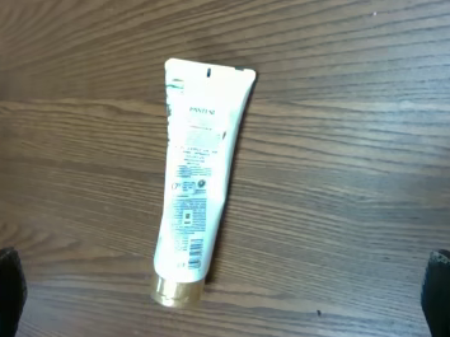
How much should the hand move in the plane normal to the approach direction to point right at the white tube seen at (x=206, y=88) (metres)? 0.014 metres to the left, then 0.051 metres down
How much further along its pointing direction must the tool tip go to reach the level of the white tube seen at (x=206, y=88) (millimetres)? 261 millimetres
